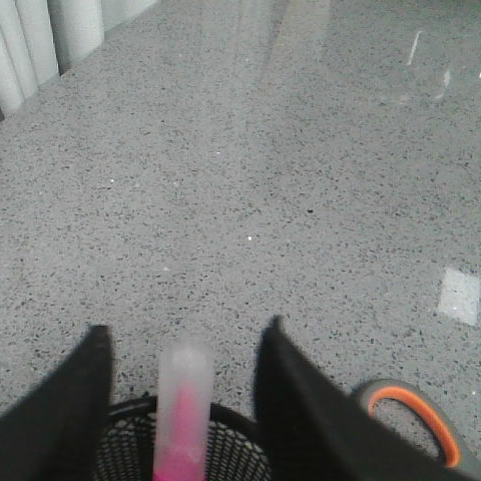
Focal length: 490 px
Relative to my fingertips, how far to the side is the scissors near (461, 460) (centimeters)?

Right: 12.7 cm

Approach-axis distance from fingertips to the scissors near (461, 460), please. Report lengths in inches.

3.0 in

